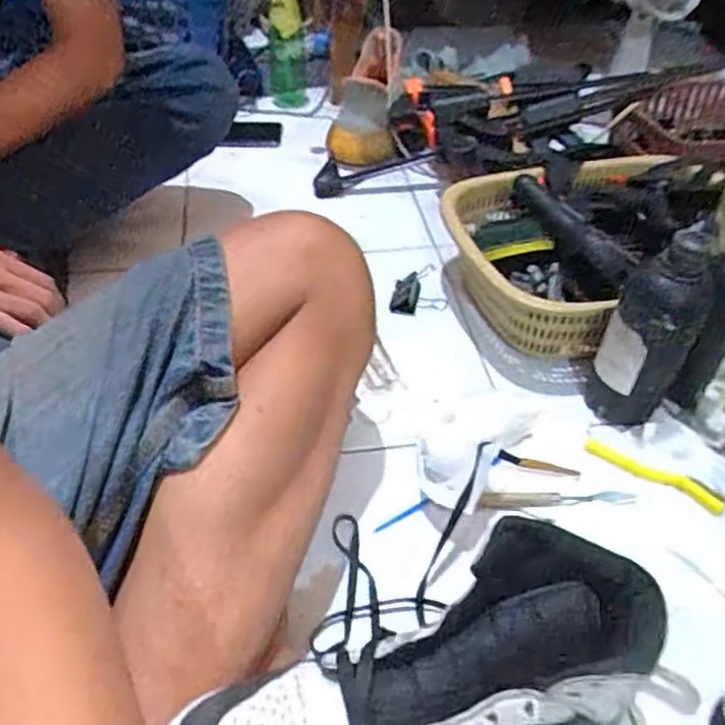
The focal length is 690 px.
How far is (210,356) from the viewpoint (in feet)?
1.32

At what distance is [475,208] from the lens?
30.78 inches

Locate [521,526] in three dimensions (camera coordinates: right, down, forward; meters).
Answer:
(0.086, 0.089, 0.371)

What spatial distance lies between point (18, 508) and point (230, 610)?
0.511ft

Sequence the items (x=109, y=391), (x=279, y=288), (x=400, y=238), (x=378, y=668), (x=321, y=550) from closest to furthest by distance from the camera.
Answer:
(x=378, y=668), (x=109, y=391), (x=279, y=288), (x=321, y=550), (x=400, y=238)

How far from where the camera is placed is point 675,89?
981mm

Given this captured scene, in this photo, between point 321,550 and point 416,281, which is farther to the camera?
point 416,281

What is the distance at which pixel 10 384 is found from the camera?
393 millimetres

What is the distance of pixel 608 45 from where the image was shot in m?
1.14

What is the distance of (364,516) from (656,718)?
0.24m

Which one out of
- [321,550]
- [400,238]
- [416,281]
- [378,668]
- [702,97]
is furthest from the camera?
[702,97]

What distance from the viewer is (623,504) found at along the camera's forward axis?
550 mm

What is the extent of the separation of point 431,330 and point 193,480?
38.4cm

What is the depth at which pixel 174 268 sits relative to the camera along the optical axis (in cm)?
44.4

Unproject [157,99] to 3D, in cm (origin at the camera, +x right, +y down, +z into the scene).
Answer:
(-22.1, -28.3, 73.7)

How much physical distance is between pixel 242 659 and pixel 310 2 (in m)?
1.16

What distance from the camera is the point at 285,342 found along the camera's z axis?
438 mm

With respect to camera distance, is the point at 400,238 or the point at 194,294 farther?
the point at 400,238

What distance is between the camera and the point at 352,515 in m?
0.54

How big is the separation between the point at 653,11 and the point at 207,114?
713 mm

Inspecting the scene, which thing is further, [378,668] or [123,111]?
[123,111]

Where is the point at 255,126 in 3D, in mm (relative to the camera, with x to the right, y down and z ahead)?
(-162, -355, 1031)

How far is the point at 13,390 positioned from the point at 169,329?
9.3 centimetres
